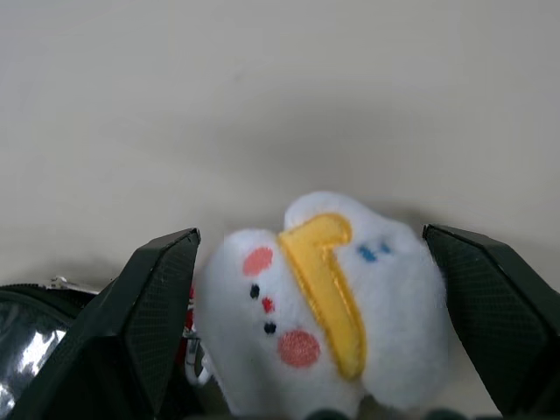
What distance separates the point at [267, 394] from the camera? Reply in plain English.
From the lens, the point at [267, 394] is about 8.1 cm away.
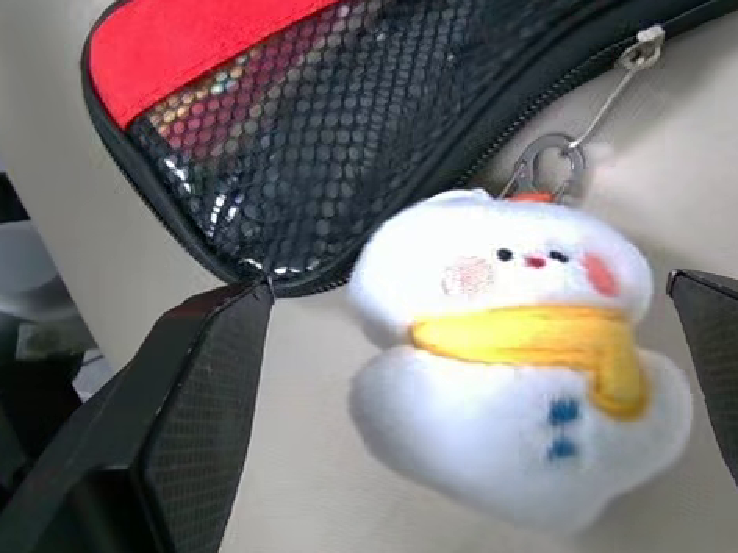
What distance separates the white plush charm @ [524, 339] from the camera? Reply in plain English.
From the lens, the white plush charm @ [524, 339] is about 8.4 cm away.
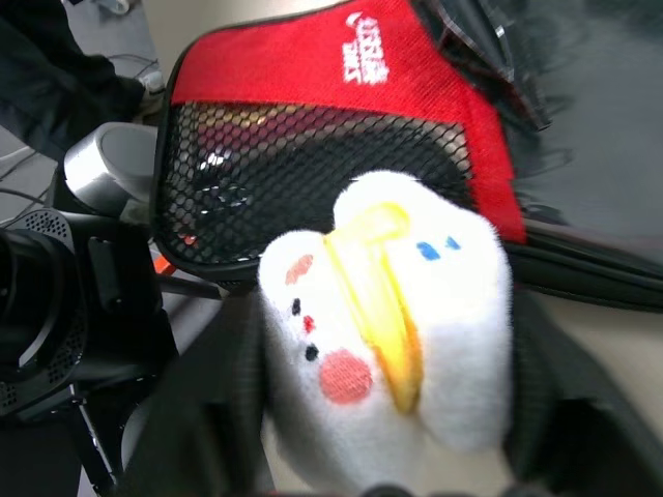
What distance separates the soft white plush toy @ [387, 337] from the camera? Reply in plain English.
From the lens, the soft white plush toy @ [387, 337] is about 6.9 cm away.
